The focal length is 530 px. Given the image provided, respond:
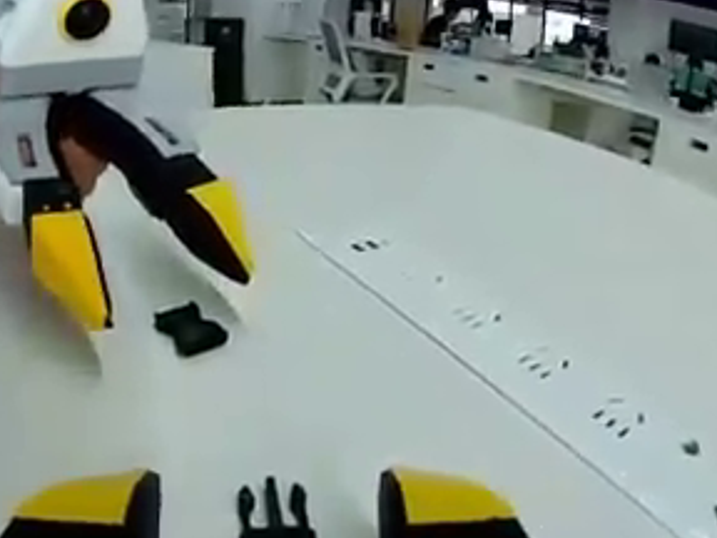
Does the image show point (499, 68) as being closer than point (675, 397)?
No

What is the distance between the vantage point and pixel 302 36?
3.96 m

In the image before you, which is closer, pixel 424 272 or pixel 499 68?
pixel 424 272

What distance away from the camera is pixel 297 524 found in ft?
0.42

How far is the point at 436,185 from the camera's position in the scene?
434mm

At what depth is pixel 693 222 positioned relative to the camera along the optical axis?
1.457 ft

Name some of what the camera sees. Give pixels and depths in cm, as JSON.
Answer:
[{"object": "long white power strip", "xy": [536, 364], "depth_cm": 21.2}]

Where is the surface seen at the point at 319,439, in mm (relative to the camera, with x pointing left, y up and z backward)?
(11, -54, -162)

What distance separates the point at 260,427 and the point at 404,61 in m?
3.27

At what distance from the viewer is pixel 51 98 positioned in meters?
0.20

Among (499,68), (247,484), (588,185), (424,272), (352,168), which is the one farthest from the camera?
(499,68)

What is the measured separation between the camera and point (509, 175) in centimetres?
49.5

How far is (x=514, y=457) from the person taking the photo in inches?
6.38

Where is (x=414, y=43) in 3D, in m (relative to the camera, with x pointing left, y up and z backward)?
(-0.431, 1.533, -3.390)

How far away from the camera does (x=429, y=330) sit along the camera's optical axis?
0.748 ft

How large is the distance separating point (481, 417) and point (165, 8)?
5.97m

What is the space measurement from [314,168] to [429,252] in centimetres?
17.9

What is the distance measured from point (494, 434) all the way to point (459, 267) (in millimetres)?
131
